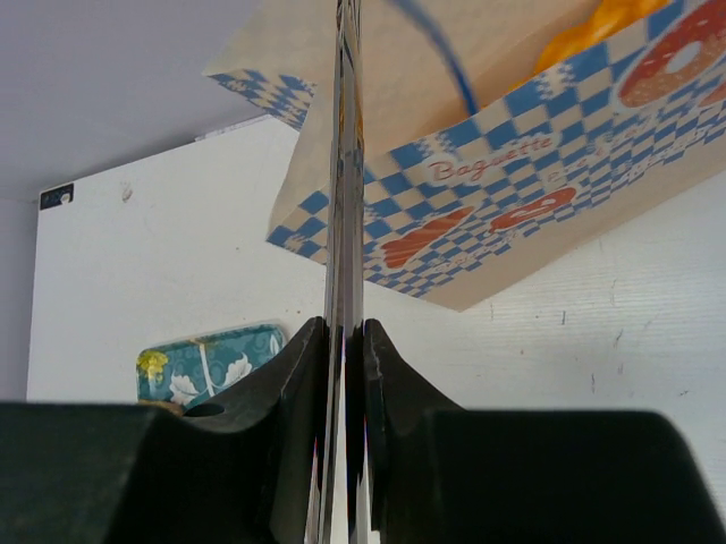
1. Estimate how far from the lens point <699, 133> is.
253 mm
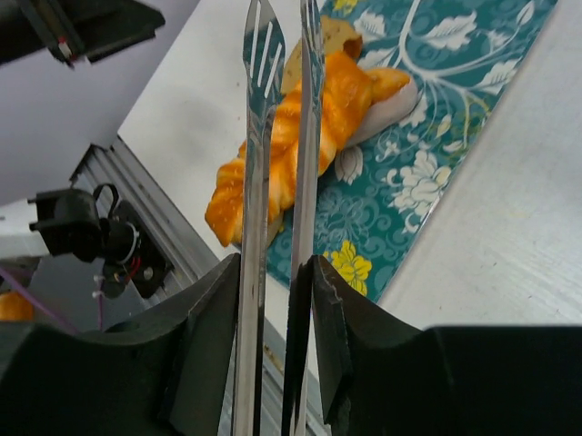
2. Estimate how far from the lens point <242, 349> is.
128 mm
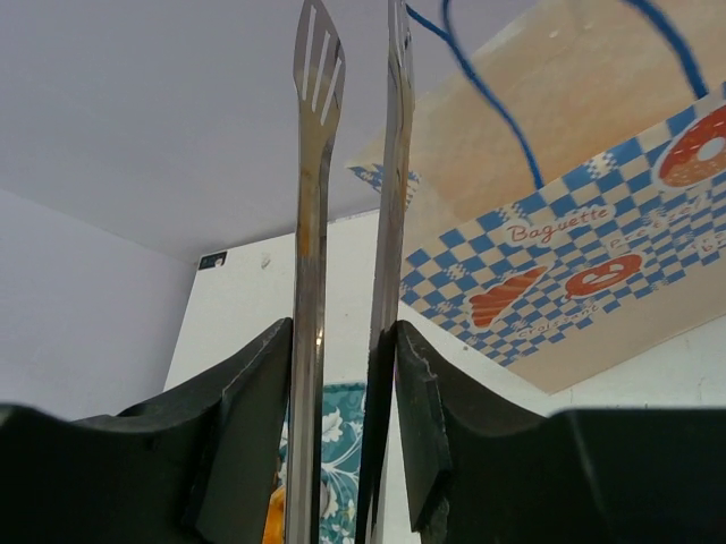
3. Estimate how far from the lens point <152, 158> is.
673 mm
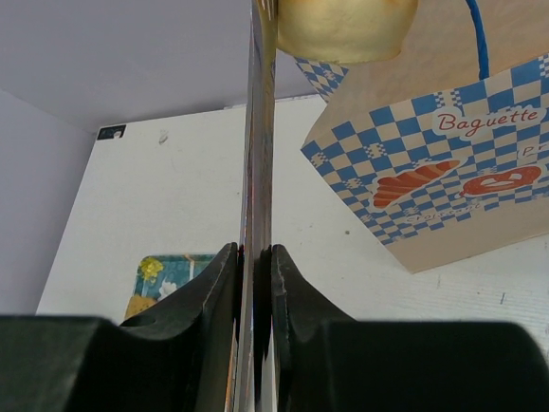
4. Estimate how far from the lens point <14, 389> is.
29 mm
